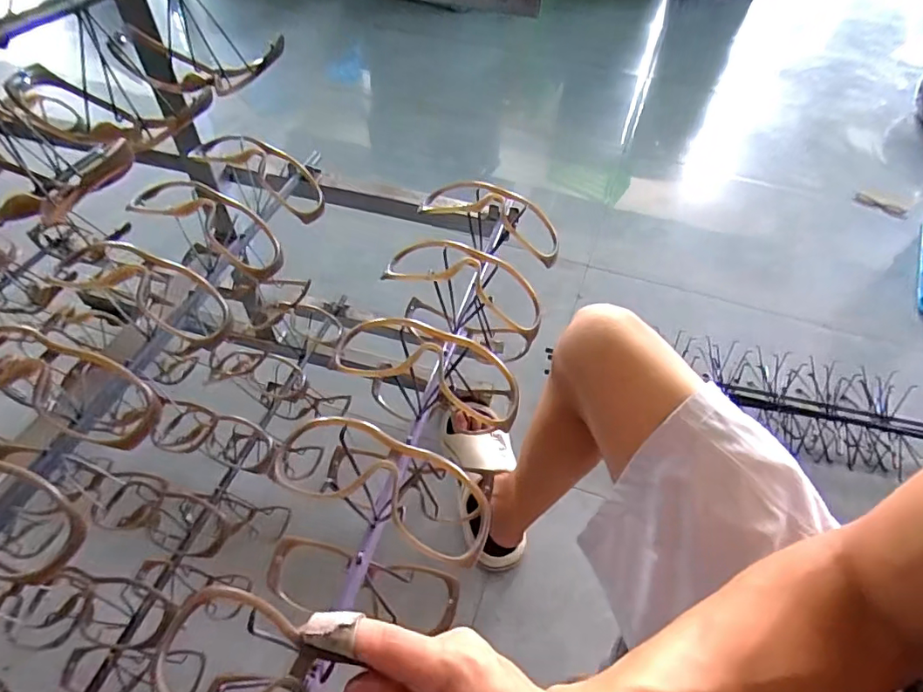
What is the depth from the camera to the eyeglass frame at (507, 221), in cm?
46.6
